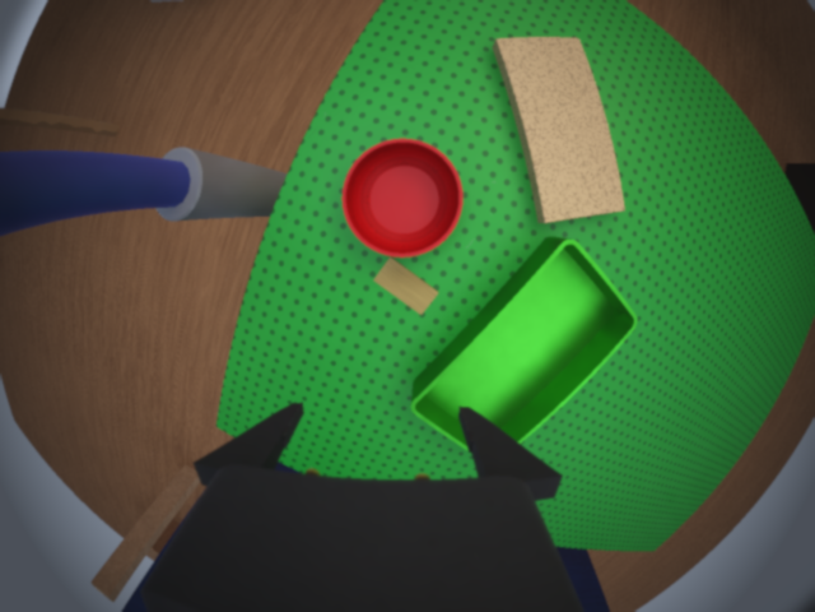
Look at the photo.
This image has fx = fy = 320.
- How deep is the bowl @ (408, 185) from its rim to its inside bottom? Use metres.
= 0.033
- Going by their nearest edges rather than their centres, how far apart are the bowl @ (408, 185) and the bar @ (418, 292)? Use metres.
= 0.017
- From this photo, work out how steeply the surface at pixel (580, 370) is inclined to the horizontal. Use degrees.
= 90
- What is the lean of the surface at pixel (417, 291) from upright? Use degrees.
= 90
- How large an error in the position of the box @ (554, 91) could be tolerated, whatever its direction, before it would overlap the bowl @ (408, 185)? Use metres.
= 0.077
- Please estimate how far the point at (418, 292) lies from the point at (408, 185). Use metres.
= 0.108
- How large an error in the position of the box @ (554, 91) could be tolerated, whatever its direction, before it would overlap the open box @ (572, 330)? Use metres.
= 0.016
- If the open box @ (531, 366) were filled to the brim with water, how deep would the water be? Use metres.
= 0.043
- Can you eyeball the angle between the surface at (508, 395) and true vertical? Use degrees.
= 90
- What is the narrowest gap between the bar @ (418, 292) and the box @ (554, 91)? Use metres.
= 0.126
